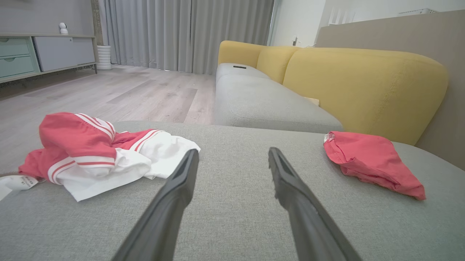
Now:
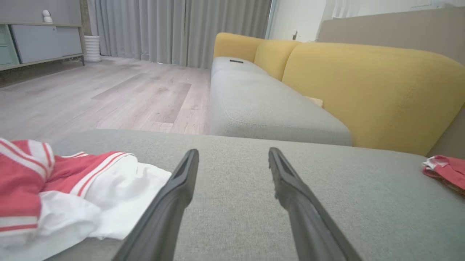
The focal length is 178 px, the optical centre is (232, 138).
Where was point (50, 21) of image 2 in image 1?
[66, 32]
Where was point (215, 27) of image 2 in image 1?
[219, 35]
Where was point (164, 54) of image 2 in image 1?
[170, 62]
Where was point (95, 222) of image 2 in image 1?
[149, 166]
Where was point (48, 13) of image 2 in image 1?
[64, 25]
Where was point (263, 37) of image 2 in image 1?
[264, 44]
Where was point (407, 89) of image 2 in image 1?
[389, 85]
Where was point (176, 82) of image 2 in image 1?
[183, 88]
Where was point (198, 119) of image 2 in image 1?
[205, 120]
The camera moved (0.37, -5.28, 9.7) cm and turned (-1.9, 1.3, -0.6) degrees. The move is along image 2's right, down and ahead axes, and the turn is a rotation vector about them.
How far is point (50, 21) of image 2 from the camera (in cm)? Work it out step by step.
Match in image 1: (66, 32)
Lens distortion: too large to triangulate
Depth ≈ 204.3 cm
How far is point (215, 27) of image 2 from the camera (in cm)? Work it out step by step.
Match in image 1: (219, 35)
Lens distortion: small
Corrected for the turn = (219, 35) rotated by (1.9, -1.3, 0.6) degrees = (216, 27)
Disparity in x = 216 − 215 = 1 px, too small to triangulate
Depth ≈ 326.0 cm
